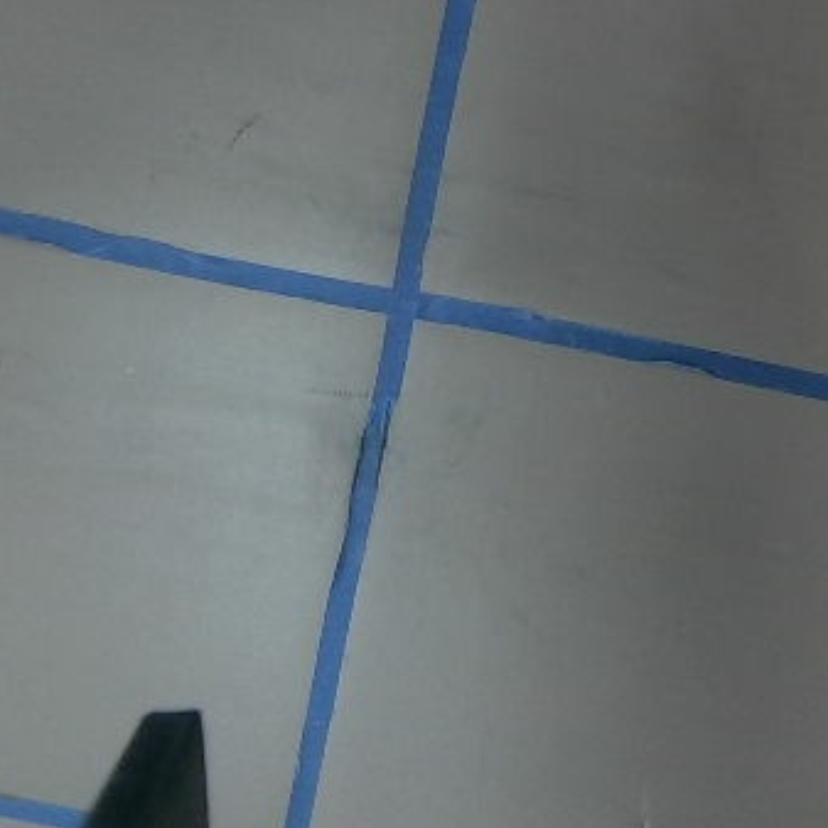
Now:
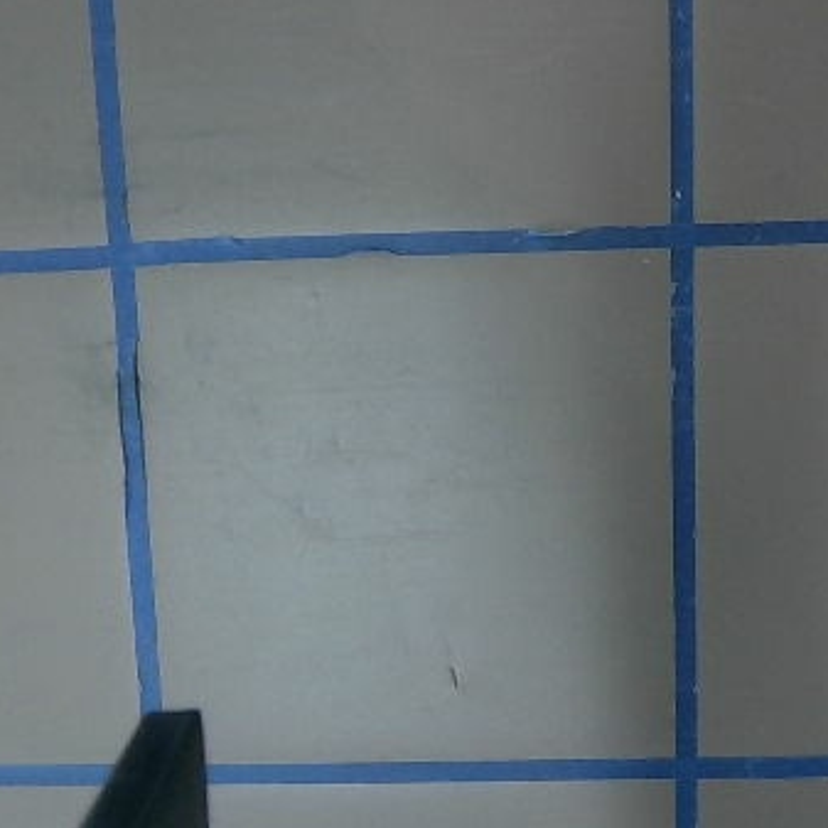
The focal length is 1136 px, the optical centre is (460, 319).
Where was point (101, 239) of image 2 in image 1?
[386, 280]
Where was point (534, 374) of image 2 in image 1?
[821, 537]
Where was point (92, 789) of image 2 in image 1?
out of view
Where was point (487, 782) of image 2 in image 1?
out of view
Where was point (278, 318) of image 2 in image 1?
[560, 412]
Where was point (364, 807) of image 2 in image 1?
out of view
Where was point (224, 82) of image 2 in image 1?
[573, 140]
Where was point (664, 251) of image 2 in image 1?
out of view
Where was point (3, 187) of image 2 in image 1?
[289, 196]
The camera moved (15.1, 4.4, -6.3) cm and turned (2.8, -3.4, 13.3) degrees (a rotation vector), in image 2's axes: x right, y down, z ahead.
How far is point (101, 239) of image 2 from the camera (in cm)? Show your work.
In image 1: (386, 280)
Lens distortion: small
Without the rotation = (386, 280) rotated by (-2.8, 3.4, -13.3) degrees = (452, 345)
Parallax in x = 452 - 101 = 351 px
Pixels from centre = 452 - 460 = -8 px
Depth = (focal length * move right - pixels from centre * move ahead) / parallax = (1136 * 15.1 - (-8) * (-6.3)) / 351 = (17153.6 - 50.4) / 351 = 17103.2 / 351 = 48.7 cm
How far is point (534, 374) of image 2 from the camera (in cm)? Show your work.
In image 1: (821, 537)
Lens distortion: small
Without the rotation = (821, 537) rotated by (-2.8, 3.4, -13.3) degrees = (948, 500)
Parallax in x = 948 - 534 = 414 px
Pixels from centre = 948 - 460 = 488 px
Depth = (focal length * move right - pixels from centre * move ahead) / parallax = (1136 * 15.1 - 488 * (-6.3)) / 414 = (17153.6 - (-3074.4)) / 414 = 20228 / 414 = 48.9 cm
